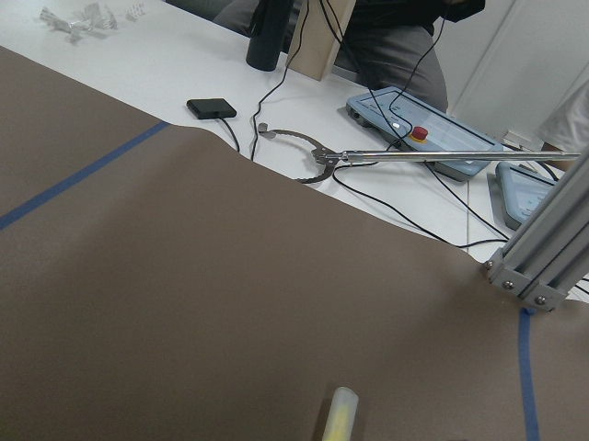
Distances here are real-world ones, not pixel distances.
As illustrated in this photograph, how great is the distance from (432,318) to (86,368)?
10.11 inches

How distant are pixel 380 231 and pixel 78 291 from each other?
0.272 metres

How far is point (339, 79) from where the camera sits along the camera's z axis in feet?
3.423

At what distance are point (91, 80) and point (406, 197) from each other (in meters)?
0.555

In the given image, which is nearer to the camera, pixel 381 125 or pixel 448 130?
pixel 381 125

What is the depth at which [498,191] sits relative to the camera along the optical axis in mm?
826

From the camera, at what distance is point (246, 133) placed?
71.7cm

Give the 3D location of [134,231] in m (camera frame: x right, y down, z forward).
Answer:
(-0.124, 0.008, 0.331)

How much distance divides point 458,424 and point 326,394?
9.3 cm

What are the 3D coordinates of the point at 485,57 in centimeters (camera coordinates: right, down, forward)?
(90.8, -78.6, 202.9)

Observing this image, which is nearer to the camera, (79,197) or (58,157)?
(79,197)

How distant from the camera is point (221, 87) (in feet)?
2.687

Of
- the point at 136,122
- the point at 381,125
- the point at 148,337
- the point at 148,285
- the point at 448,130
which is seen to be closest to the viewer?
the point at 148,337

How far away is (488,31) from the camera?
1.971m

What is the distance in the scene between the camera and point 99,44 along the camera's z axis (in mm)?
811

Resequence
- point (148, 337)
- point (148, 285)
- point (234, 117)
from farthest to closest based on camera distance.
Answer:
point (234, 117) → point (148, 285) → point (148, 337)

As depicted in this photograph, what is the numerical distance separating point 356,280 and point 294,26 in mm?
801

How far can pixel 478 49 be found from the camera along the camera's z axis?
2023 millimetres

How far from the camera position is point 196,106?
708mm

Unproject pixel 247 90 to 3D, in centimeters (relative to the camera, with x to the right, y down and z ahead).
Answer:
(-9.4, -26.1, 84.5)

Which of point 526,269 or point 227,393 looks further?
point 526,269

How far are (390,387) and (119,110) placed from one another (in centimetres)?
37.9

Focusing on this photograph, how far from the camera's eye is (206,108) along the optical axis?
2.333 feet
